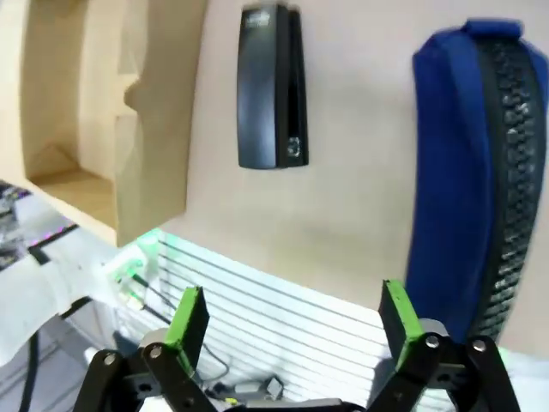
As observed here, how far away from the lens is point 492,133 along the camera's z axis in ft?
0.338

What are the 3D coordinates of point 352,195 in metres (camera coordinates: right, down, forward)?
(0.057, -0.012, 0.223)

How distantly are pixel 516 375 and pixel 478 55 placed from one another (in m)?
0.464

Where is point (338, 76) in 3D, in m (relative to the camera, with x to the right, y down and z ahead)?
(0.044, -0.092, 0.196)

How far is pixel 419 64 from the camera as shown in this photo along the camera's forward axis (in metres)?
0.155

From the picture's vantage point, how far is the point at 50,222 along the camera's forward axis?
5.827 feet

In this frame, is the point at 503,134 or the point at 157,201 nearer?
the point at 503,134

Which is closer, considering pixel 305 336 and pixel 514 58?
pixel 514 58

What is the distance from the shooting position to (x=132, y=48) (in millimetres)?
169

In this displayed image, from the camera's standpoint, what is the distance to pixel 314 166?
0.745ft

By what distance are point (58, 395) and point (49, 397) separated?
12.1 centimetres

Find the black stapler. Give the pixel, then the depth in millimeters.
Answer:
(273, 86), 172 millimeters

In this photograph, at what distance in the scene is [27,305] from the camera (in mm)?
340

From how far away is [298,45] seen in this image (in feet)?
0.631

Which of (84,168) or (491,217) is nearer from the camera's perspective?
(491,217)

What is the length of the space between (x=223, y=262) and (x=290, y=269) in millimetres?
239

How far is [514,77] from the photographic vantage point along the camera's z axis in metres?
0.093

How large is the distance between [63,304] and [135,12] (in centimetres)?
45.4
